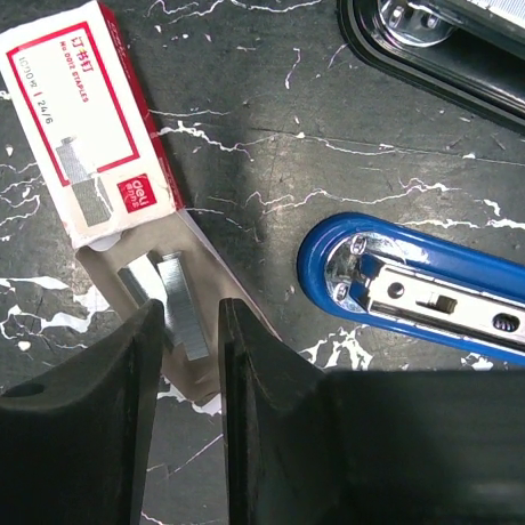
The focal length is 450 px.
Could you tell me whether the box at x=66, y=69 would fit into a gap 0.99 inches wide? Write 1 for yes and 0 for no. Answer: 0
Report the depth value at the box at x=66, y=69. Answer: 5.3 inches
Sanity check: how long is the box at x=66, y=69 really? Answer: 2.6 inches
